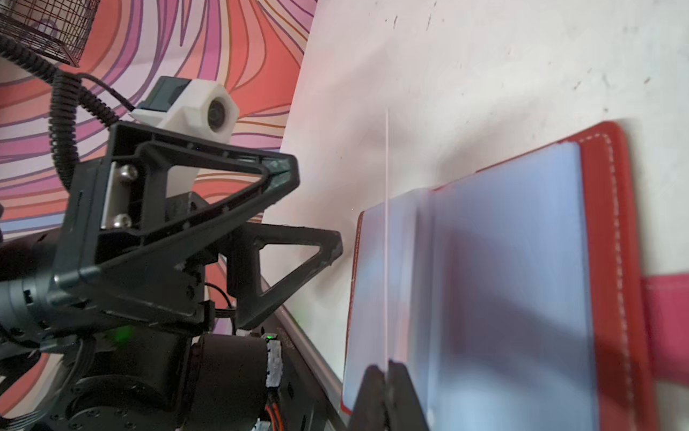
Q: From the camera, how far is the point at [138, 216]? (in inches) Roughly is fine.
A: around 6 inches
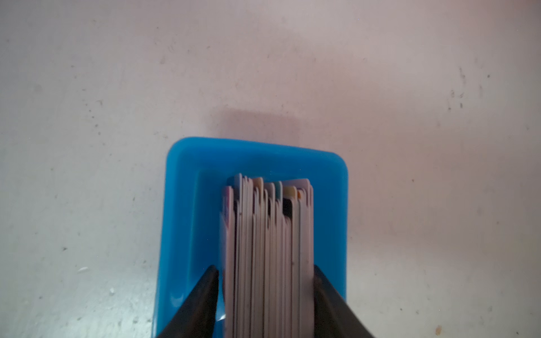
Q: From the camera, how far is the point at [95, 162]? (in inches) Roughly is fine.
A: around 5 inches
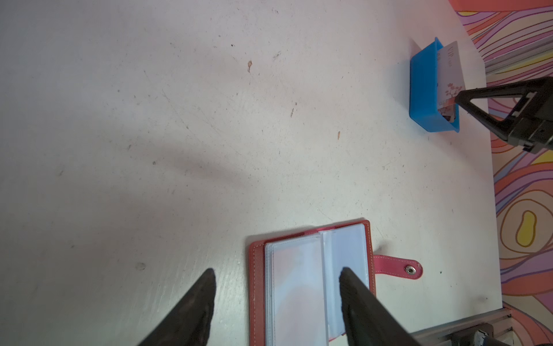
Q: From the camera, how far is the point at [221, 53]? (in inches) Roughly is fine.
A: around 6 inches
